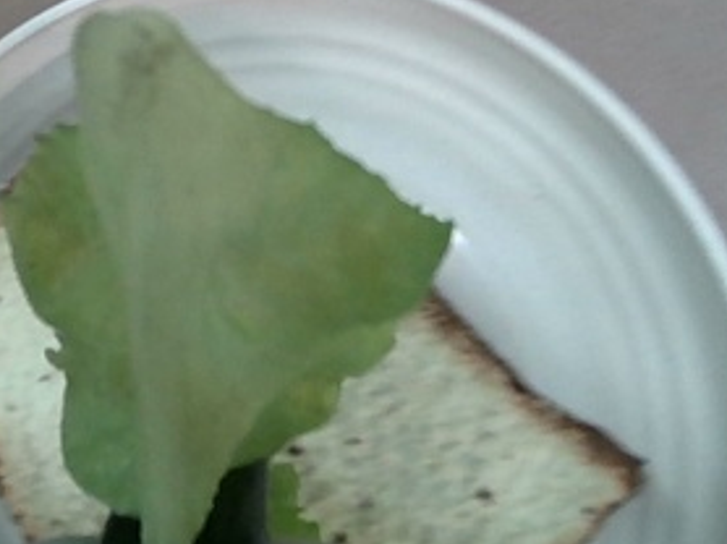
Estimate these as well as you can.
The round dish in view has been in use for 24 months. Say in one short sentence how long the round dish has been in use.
The round dish has been in use for 24 months.
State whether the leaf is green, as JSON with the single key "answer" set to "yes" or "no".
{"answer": "yes"}
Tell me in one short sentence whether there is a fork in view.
No, there is no fork in view.
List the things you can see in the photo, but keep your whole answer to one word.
Food
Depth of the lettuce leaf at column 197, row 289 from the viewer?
12.7 centimeters
